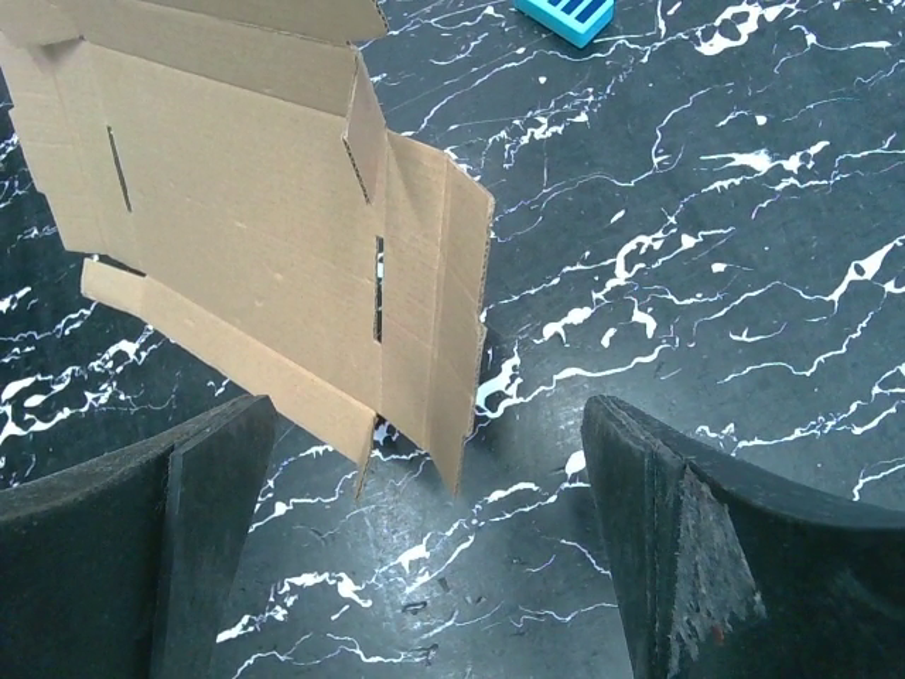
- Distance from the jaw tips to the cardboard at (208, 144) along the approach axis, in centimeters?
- 14.6 centimeters
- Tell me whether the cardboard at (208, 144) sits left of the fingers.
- Yes
